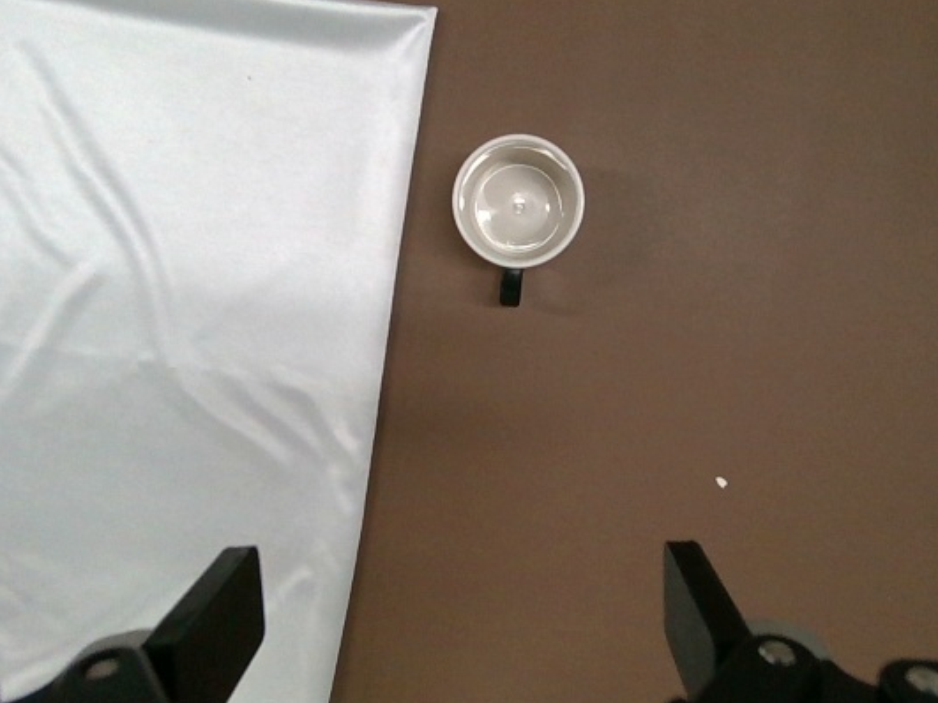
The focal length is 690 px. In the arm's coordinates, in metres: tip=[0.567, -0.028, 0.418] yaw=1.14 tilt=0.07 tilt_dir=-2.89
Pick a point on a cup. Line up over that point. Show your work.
Cup: pixel (518, 188)
Spot straight below the gripper: (514, 344)
Offset right in the image ≈ 0.006 m
Offset up in the image ≈ 0.131 m
Image right, in the arm's axes = (cos(yaw), sin(yaw)) = (cos(1.14), sin(1.14)) = (0.418, 0.909)
Image up, in the arm's axes = (-sin(yaw), cos(yaw)) = (-0.909, 0.418)
Move = offset right × image right + offset up × image up = 0.006 × (0.418, 0.909) + 0.131 × (-0.909, 0.418) = (-0.117, 0.060) m
Target = tip + move = (0.567, -0.028) + (-0.117, 0.060) = (0.450, 0.032) m
Length of the move = √((-0.117)² + 0.060²) = 0.131 m
Lined up to begin with (within 0.02 m)? 0.131 ≥ 0.02, so no
